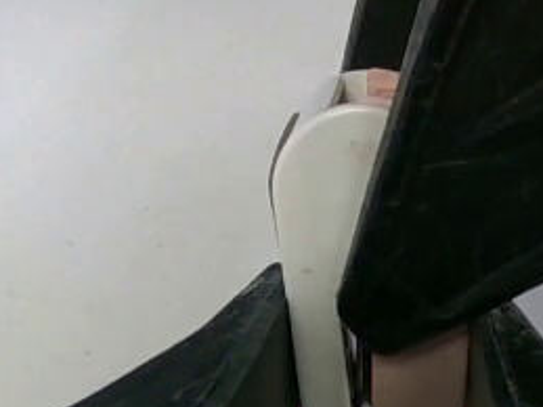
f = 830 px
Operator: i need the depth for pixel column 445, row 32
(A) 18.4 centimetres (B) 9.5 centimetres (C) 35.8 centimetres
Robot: B
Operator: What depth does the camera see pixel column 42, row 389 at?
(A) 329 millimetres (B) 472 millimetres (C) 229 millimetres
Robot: A
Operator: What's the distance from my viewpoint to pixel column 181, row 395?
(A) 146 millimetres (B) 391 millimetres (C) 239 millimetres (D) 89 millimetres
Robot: D
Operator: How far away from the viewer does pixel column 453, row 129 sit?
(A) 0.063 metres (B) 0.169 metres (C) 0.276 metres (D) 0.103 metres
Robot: D
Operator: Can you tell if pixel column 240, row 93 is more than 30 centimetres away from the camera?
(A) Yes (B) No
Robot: A
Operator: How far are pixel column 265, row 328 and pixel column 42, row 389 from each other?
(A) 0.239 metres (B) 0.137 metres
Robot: A
